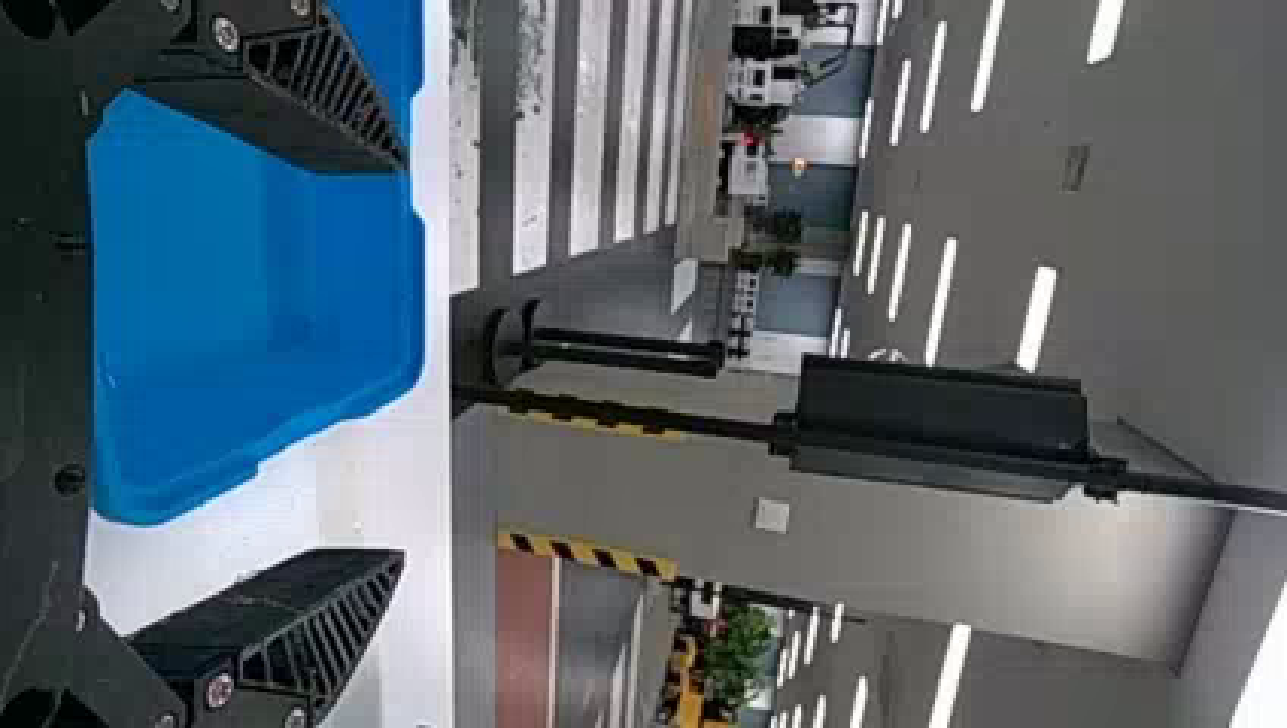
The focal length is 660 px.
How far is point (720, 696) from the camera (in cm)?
1015.8
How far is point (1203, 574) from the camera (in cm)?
227.0
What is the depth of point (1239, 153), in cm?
247.6
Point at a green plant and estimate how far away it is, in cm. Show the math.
Location: (736, 650)
Edges: (705, 653), (759, 663)
Size in the image = √((759 - 705)² + (663 - 653)²) = 55 px
Physical size ≈ 84.8 cm
Depth = focal length × physical size / size in the image = 660 × 84.8 / 55 = 1017.6 cm
